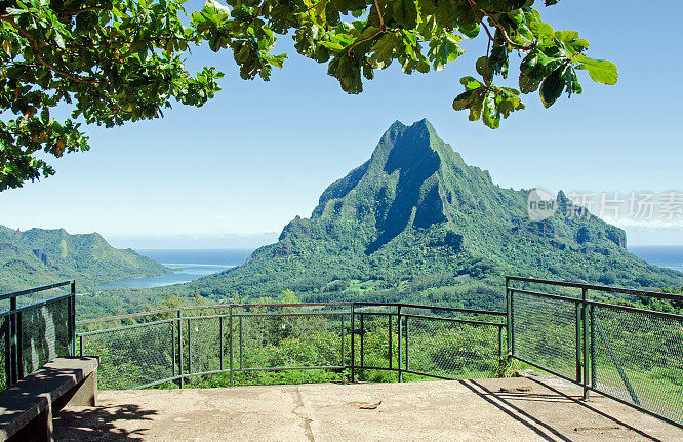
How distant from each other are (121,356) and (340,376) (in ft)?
10.4

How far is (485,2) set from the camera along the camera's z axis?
6.66 ft

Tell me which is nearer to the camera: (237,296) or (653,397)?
(653,397)

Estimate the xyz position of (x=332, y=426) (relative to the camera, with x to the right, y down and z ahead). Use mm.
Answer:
(-75, 1825, 4381)

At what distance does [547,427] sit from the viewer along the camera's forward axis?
4266 mm

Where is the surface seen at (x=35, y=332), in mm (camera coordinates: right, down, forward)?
(-2840, 1036, 4559)

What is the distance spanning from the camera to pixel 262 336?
24.1 feet

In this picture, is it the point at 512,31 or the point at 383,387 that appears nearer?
the point at 512,31

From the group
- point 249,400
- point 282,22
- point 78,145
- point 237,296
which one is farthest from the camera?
point 237,296

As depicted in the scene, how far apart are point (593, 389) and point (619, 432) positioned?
2.29 feet

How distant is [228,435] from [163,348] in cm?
318

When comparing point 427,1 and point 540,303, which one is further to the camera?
point 540,303

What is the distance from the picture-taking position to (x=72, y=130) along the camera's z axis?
25.1ft

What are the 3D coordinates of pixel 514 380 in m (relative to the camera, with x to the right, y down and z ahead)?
(2.01, 1.86, 5.70)

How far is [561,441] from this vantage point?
12.9 ft

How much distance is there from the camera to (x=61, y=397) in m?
4.62

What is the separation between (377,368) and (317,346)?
1006mm

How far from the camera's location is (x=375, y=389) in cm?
554

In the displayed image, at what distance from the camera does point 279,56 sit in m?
3.82

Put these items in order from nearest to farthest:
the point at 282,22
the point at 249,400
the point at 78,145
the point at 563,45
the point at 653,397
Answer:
the point at 563,45
the point at 282,22
the point at 653,397
the point at 249,400
the point at 78,145

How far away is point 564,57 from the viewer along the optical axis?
2.07 metres

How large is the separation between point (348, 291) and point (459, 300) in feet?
110

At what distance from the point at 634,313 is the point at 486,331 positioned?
118 inches
